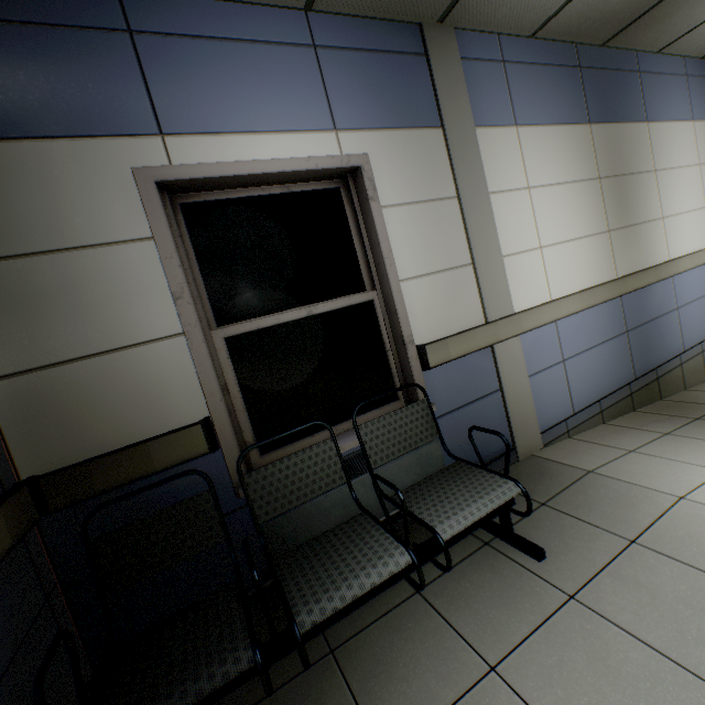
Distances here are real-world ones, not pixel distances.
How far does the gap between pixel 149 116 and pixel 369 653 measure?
9.11 feet

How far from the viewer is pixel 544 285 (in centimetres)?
301

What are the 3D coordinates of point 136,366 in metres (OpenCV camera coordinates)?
(-1.07, 0.07, 1.75)

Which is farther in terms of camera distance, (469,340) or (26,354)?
(469,340)

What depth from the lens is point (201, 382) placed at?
6.07 ft

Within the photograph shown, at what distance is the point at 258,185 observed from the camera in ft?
7.03

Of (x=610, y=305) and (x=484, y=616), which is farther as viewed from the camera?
(x=610, y=305)

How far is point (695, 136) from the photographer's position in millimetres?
4117

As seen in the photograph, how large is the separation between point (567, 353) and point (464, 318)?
121 cm

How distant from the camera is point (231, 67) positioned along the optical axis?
195cm

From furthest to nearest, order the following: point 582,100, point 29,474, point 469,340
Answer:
point 582,100 > point 469,340 > point 29,474

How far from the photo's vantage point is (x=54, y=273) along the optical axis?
1616mm

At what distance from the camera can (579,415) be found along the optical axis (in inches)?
124

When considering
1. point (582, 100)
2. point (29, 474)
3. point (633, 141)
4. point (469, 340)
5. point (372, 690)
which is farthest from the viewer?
point (633, 141)

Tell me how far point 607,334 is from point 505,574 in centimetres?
263

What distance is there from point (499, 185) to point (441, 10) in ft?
3.98

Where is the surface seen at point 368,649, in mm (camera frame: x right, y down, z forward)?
(72, 1344, 1596)

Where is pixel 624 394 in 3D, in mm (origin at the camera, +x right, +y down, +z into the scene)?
(2649, 414, 3439)

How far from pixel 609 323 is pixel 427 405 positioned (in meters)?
2.38

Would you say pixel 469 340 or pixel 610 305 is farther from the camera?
pixel 610 305

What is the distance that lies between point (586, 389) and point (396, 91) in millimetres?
2925

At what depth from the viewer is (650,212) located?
3.70m

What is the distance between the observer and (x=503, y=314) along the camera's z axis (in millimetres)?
2758
